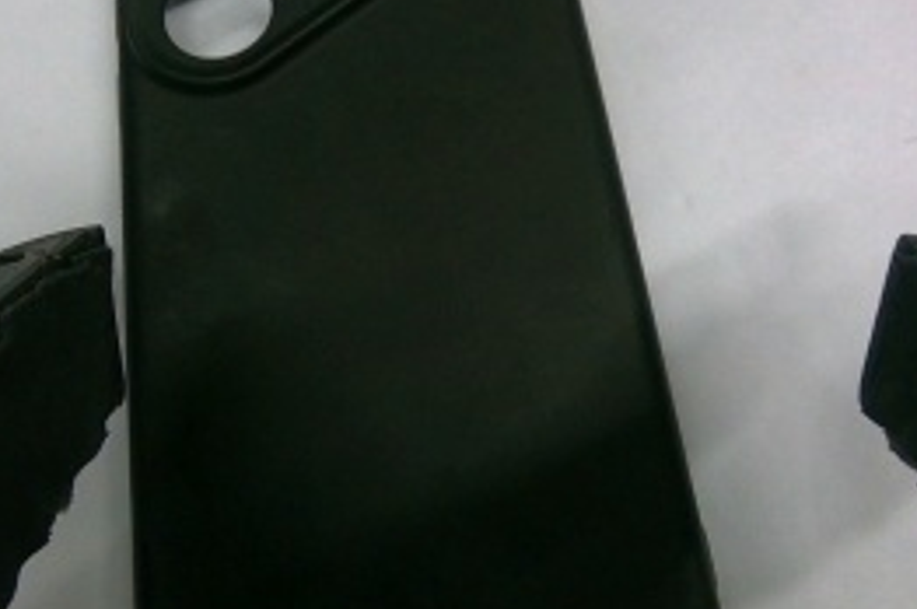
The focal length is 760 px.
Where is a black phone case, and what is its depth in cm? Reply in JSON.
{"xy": [411, 470], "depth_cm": 10.5}
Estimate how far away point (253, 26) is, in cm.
13.1
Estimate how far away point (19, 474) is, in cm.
7.1
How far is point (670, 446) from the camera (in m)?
0.11
